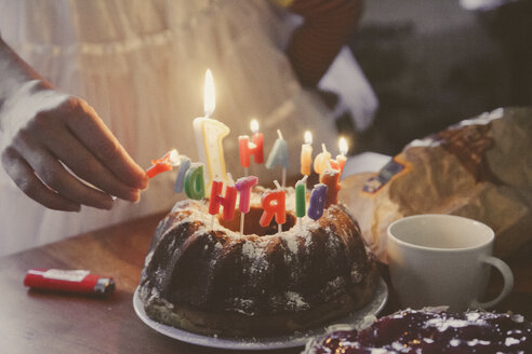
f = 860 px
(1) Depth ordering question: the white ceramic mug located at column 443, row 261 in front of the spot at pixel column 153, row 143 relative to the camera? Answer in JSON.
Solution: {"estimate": true}
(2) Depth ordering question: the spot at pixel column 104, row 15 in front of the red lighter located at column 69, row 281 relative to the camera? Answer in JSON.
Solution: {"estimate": false}
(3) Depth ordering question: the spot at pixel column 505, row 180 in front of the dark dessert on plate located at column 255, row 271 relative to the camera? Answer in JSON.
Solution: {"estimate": false}
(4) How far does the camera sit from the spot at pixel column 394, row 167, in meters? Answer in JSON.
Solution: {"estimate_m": 0.918}
